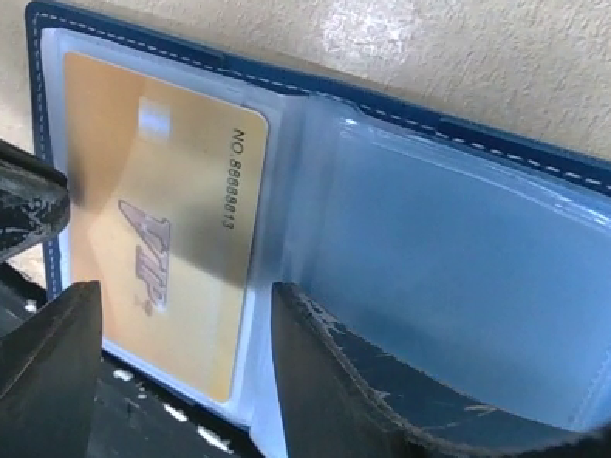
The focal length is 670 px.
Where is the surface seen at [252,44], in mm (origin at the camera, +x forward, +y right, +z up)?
(134, -11, 37)

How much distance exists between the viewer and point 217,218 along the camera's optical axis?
0.15 metres

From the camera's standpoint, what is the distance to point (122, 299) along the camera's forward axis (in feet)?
0.58

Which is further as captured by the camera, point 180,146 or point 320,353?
point 180,146

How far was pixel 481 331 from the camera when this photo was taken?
13.0cm

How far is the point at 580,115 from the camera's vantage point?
11.4 centimetres

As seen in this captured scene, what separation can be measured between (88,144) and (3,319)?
103 millimetres

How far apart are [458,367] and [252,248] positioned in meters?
0.05

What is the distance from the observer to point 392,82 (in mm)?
125

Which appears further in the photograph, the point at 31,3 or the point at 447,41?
the point at 31,3

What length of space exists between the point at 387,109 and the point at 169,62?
4.7cm

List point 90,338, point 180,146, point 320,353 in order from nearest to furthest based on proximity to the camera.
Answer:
point 320,353
point 90,338
point 180,146

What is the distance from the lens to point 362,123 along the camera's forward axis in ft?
0.41

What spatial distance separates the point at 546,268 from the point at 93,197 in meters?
0.10

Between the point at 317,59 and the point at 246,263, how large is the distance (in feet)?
0.16

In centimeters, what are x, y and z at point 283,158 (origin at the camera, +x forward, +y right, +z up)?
(13.6, -0.5, 1.4)

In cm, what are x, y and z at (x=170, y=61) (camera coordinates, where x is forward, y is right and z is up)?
(13.7, -2.8, 3.5)

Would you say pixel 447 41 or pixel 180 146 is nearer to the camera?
pixel 447 41

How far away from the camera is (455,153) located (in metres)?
0.12

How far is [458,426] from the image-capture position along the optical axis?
0.07 metres

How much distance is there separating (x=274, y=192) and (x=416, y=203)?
1.18 inches

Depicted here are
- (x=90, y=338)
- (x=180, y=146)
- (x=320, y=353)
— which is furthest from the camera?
(x=180, y=146)

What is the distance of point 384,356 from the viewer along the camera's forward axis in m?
0.10
